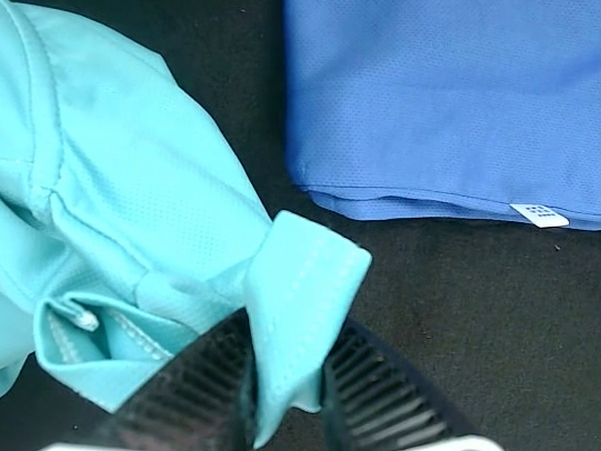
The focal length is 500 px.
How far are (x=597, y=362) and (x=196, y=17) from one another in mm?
254

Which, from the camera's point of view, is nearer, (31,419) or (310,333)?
(310,333)

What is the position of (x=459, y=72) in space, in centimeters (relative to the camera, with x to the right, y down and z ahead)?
(6.2, -6.0, 19.6)

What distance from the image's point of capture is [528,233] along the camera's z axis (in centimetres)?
23.9

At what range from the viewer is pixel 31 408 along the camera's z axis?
0.806ft

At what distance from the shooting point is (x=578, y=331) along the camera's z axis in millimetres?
251

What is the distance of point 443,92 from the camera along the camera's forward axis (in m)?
0.196

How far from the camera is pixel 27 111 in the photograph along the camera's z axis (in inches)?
5.09

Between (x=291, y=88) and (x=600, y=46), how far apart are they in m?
0.135

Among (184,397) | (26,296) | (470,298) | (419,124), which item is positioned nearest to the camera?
(184,397)

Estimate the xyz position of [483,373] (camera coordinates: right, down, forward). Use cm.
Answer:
(9.3, 7.5, 25.3)

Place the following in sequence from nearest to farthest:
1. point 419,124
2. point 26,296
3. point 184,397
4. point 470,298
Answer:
point 184,397 → point 26,296 → point 419,124 → point 470,298

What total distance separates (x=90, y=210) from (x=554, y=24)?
191 mm

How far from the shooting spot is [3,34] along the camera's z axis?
0.130 meters

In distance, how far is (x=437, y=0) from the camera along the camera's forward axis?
0.193 m

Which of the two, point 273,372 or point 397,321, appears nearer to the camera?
point 273,372

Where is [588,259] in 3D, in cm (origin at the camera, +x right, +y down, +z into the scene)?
(14.0, 1.6, 24.3)

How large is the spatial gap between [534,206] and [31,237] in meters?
0.183

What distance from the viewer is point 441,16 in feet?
0.636

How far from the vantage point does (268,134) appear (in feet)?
0.731

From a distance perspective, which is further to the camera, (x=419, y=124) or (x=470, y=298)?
(x=470, y=298)

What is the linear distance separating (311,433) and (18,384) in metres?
0.143

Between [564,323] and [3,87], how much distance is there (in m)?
0.253
